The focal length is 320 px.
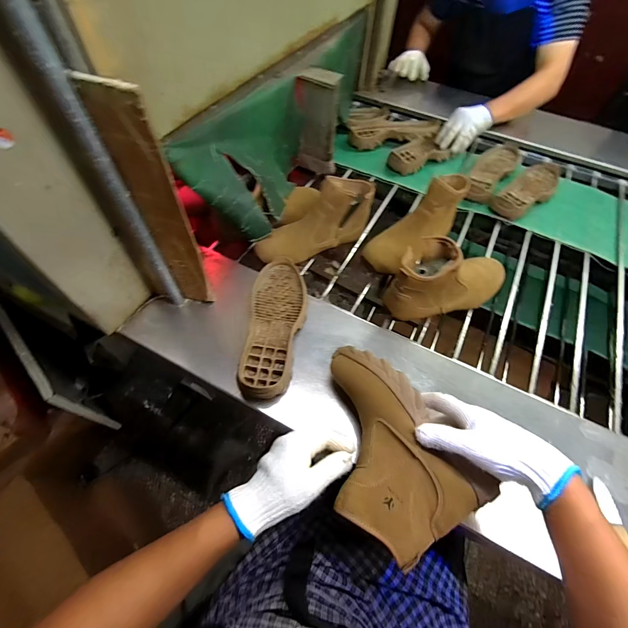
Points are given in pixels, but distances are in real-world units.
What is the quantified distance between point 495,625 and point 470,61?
1.742 metres

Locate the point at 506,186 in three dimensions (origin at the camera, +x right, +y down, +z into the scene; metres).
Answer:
(0.498, -0.330, 0.827)

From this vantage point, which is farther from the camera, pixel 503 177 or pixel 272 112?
pixel 503 177

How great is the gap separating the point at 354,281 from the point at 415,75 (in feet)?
2.400

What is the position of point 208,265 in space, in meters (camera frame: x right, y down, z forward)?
(-0.216, -0.099, 0.652)

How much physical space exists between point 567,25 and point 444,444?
1219 mm

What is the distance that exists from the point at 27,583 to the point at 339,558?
2.247ft

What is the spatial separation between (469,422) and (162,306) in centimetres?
54.5

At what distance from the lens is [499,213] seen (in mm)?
810

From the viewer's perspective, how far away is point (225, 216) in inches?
24.28

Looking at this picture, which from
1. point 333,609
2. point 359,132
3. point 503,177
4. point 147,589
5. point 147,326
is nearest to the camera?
point 147,589

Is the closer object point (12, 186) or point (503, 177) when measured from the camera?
point (12, 186)

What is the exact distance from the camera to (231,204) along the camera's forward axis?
59.6cm

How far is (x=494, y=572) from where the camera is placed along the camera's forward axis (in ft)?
3.124

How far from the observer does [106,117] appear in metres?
0.334

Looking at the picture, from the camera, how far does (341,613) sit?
15.78 inches

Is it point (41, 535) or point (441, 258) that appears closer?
point (441, 258)

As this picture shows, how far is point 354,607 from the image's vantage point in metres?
0.453

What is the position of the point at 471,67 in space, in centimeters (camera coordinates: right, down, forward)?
(53.9, -84.3, 109.0)

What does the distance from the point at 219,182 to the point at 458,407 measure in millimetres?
540

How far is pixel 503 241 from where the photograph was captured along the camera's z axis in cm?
110.9

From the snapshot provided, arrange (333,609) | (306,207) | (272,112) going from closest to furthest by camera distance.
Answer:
(333,609), (272,112), (306,207)

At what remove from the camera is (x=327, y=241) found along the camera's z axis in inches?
26.81
